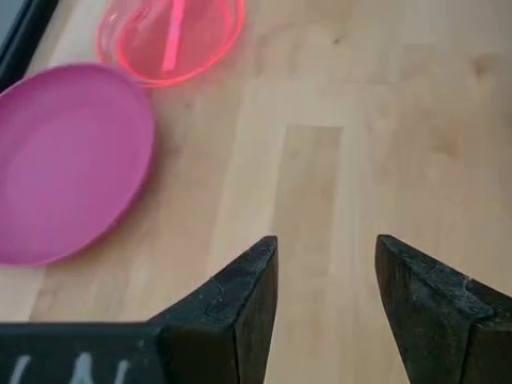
Question: How far is the magenta plate at x=52, y=155 from the end of the gripper fingers?
a) 32.6 cm
b) 16.1 cm
Answer: a

